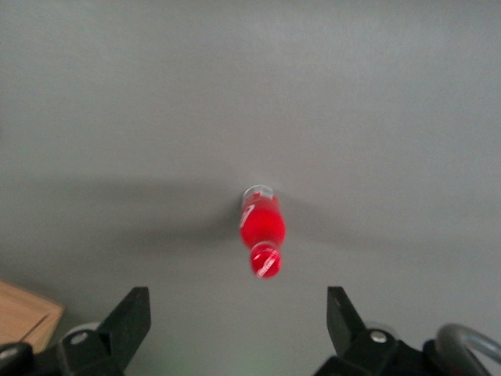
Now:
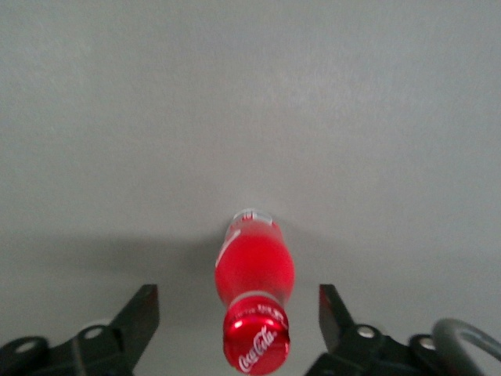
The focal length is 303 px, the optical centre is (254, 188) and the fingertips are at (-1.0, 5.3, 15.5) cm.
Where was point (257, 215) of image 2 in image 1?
[262, 191]
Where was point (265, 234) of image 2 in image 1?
[267, 207]
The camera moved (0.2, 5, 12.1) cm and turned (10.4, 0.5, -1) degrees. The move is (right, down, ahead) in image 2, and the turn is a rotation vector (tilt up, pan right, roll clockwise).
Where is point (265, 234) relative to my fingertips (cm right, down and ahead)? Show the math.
Same point in image 1: (267, 207)
Lens distortion: small
Without the rotation = (267, 207) rotated by (-10.4, -0.5, 1) degrees = (264, 264)
Shift in y = 264 - 234 = 30 px
Pixels from centre = 264 - 188 = 76 px
Depth = (focal length · move down - pixels from centre · move ahead) / shift = (303 · 5 - 76 · 12.1) / 30 = (1515 - 919.6) / 30 = 595.4 / 30 = 19.8 cm
Right of the camera = (x - centre x) · depth / focal length = (265 - 254) · 19.8 / 303 = 0.7 cm
Down from the camera = (y - centre y) · depth / focal length = (234 - 188) · 19.8 / 303 = 3.0 cm
Offset = (right, down, depth) - fingertips = (0.7, 3.0, 19.8) - (-1.0, 5.3, 15.5) = (1.7, -2.3, 4.3) cm
Between the fingers? no
